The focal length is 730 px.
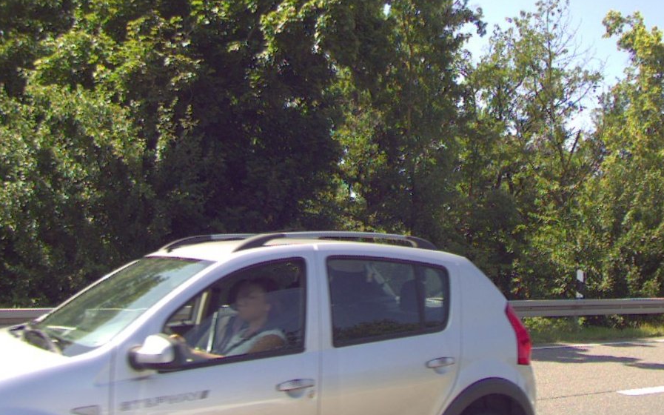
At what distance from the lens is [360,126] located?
94.3 feet

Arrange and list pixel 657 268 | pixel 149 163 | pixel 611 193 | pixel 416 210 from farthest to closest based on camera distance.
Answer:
pixel 611 193, pixel 657 268, pixel 416 210, pixel 149 163

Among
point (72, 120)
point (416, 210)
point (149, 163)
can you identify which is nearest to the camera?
point (149, 163)

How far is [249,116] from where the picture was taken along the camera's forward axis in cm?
1622

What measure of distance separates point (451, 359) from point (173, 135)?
33.5 feet

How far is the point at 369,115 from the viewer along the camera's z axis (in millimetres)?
25504

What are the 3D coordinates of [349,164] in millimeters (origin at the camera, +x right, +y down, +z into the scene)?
(594, -1505, 27502)

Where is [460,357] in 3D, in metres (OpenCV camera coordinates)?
(0.71, 0.80, 4.04)

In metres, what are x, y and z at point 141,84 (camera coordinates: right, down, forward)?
(-3.62, -2.23, 13.75)

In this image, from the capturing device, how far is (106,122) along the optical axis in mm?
13520

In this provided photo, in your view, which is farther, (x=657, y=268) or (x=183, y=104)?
(x=657, y=268)

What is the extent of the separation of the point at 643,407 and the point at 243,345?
5.08m

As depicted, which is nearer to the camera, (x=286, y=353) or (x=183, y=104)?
(x=286, y=353)

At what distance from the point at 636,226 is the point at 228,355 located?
19.6 m

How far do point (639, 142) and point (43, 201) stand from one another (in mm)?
18975

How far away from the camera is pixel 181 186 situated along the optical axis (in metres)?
13.3

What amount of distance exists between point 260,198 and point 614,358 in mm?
11724

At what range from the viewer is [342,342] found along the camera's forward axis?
373 cm

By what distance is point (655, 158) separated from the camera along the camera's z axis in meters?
24.7

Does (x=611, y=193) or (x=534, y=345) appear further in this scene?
(x=611, y=193)

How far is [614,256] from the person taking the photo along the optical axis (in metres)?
20.7

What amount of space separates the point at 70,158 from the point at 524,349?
35.0 ft

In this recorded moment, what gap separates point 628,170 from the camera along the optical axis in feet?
73.9
